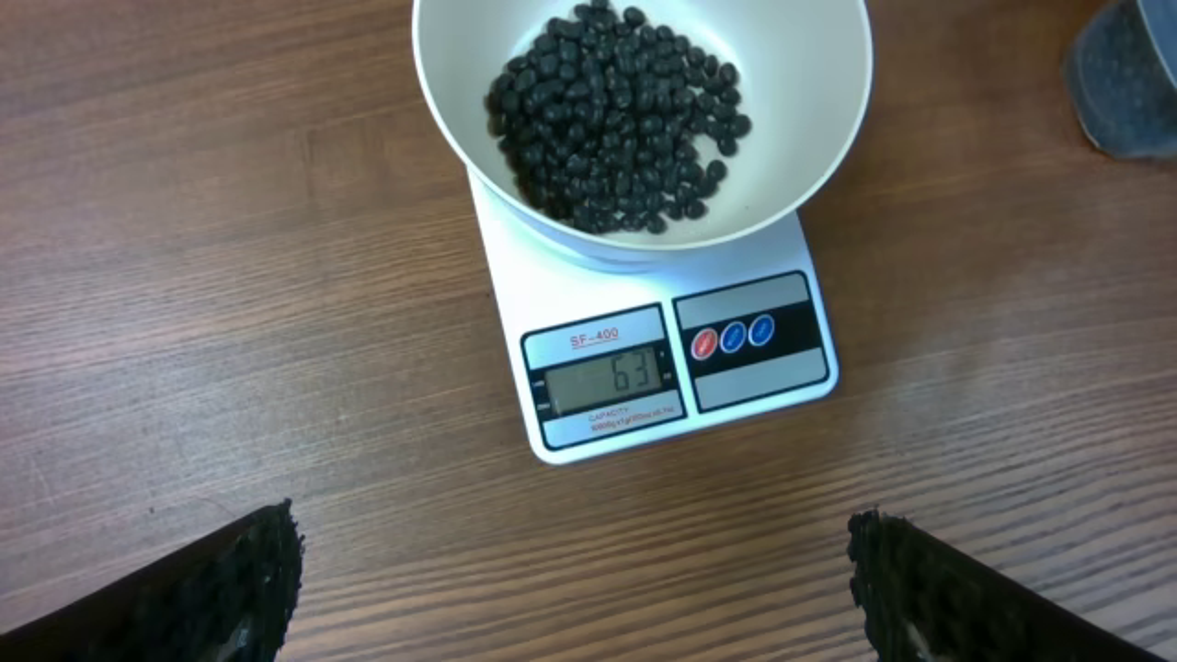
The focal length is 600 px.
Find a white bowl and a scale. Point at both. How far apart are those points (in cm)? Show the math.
White bowl: at (795, 43), depth ≈ 25.6 cm
Scale: at (681, 348), depth ≈ 28.0 cm
Offset in the image plane ≈ 14.0 cm
Depth offset = 28.0 − 25.6 = 2.4 cm
Total distance = √(offset in the image plane² + depth offset²) = √(14.0² + 2.4²) = 14.2 cm
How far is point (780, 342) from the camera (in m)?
0.285
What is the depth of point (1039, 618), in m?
0.064
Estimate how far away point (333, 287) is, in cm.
29.3
